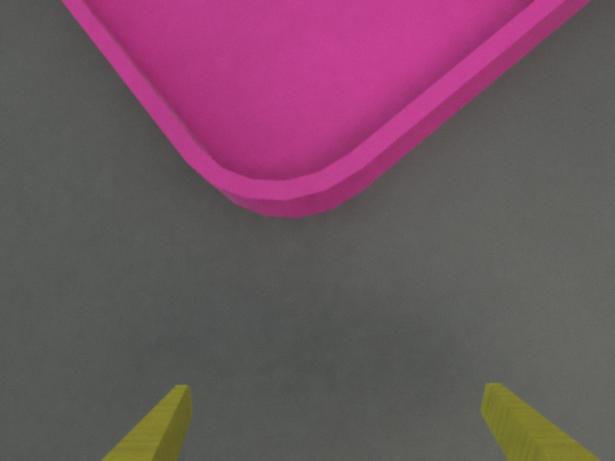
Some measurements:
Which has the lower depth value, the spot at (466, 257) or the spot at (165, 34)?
The spot at (466, 257)
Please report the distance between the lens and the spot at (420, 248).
128 mm
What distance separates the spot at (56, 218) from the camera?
155 mm
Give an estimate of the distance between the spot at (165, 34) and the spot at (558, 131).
190 mm
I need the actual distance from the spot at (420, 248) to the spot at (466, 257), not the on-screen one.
17 mm
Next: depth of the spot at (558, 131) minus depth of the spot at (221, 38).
-31 mm
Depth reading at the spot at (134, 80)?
137 mm
